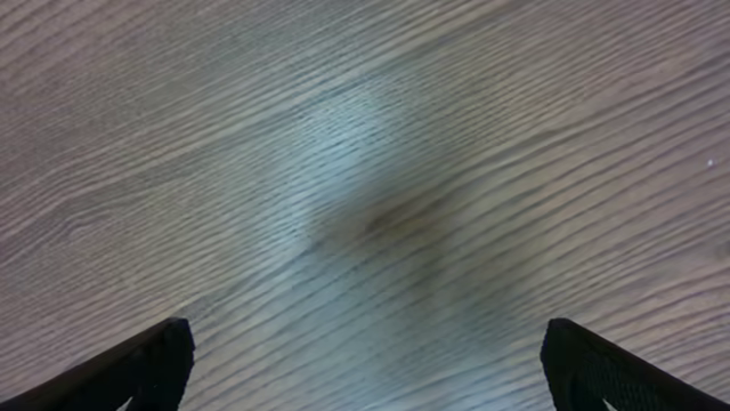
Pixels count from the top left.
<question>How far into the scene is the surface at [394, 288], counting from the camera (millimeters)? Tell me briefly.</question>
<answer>The camera is separated from the surface at [394, 288] by 251 mm.</answer>
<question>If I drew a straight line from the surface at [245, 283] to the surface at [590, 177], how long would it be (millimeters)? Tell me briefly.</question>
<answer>From the surface at [245, 283] to the surface at [590, 177] it is 241 mm.</answer>
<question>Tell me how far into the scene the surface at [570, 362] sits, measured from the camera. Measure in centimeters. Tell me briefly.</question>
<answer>The depth of the surface at [570, 362] is 8.1 cm.</answer>
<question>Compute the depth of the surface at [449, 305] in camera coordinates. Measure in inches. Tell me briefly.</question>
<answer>In camera coordinates, the surface at [449, 305] has a depth of 9.9 in.</answer>
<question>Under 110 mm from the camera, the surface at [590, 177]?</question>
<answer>No.</answer>
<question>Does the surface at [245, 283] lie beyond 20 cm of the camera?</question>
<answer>Yes.</answer>
